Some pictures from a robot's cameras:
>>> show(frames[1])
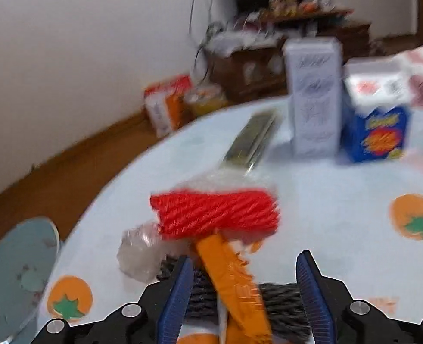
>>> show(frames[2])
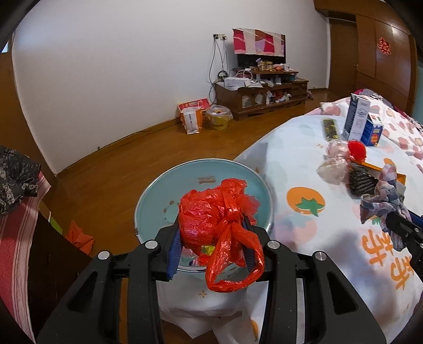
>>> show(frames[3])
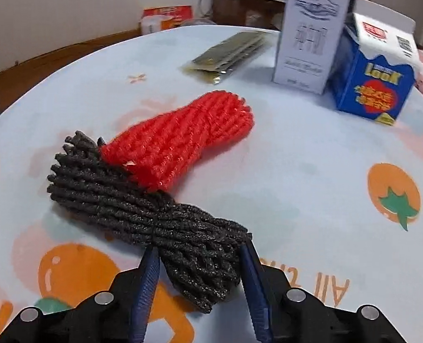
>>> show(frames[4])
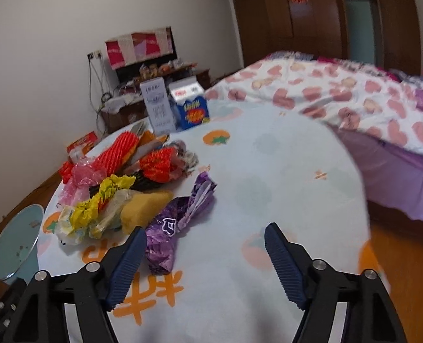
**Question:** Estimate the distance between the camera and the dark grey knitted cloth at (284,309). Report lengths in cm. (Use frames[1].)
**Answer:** It's about 15.3 cm away.

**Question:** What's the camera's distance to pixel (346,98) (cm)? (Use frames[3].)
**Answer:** 21.3 cm from the camera.

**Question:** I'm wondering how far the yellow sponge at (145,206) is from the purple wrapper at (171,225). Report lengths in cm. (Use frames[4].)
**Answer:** Straight line: 4.2 cm.

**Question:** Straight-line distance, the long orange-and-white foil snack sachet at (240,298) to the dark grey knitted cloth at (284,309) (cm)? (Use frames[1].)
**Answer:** Around 3.5 cm, point to point.

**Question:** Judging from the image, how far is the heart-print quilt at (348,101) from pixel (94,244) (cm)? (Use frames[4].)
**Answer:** That's roughly 98.0 cm.

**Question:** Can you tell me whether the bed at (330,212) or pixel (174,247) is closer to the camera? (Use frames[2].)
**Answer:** Going with pixel (174,247).

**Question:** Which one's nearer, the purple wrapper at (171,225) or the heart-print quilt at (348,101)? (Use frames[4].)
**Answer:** Should be the purple wrapper.

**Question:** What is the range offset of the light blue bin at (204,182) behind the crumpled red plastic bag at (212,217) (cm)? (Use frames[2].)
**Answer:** Looks like 26.3 cm.

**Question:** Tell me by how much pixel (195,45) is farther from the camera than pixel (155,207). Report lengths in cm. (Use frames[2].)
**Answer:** I'd say 115.9 cm.

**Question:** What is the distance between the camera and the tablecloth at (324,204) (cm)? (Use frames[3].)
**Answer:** Maybe 15.6 cm.

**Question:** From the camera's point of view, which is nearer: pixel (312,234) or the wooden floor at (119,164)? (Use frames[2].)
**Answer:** Going with pixel (312,234).

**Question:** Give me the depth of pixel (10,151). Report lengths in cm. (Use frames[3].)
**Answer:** 17.0 cm from the camera.

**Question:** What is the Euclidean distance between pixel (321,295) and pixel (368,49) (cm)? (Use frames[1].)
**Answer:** Estimated: 272.6 cm.

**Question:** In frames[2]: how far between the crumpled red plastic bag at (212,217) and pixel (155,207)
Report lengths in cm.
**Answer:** Just about 24.0 cm.

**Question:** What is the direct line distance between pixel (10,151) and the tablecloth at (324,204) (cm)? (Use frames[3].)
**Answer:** Somewhere around 24.9 cm.

